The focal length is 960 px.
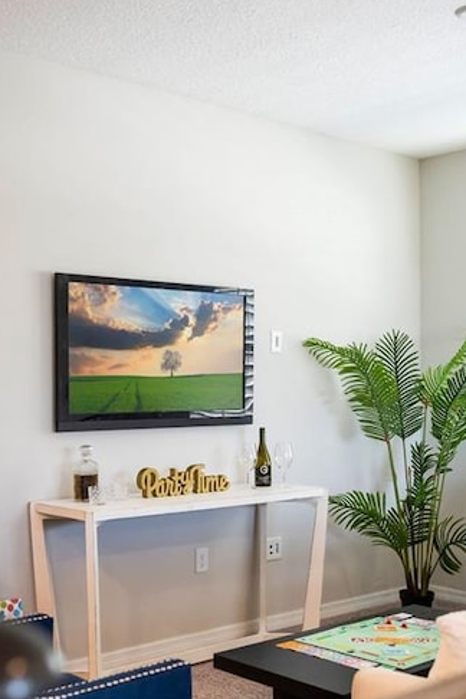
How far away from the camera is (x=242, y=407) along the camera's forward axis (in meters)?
5.05

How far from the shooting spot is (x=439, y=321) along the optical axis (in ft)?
20.0

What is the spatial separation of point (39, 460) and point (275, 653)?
1548 mm

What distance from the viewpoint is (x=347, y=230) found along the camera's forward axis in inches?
225

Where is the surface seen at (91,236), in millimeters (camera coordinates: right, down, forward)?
(-657, -519, 4491)

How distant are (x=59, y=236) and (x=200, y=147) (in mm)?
999

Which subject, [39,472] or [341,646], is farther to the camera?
[39,472]

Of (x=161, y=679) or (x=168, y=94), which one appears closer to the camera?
(x=161, y=679)

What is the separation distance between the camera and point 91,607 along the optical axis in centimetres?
389

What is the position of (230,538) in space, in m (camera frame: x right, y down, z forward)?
(-0.01, 0.99, 4.95)

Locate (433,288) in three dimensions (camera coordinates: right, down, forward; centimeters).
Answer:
(128, -38, 614)

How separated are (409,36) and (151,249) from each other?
1.53m

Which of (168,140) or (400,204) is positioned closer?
(168,140)

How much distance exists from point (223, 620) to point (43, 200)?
2.30 metres

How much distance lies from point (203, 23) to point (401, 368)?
255 cm

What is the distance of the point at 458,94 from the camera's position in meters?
4.88

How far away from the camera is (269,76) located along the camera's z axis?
458cm

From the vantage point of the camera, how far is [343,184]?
5.73 metres

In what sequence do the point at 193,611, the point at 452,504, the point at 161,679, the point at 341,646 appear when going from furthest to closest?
the point at 452,504 > the point at 193,611 > the point at 341,646 > the point at 161,679

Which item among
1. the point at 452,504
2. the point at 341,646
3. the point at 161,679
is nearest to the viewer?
the point at 161,679

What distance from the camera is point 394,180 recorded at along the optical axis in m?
6.07

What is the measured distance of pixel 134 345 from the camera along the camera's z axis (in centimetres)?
459

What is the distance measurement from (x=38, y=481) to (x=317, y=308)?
2032mm
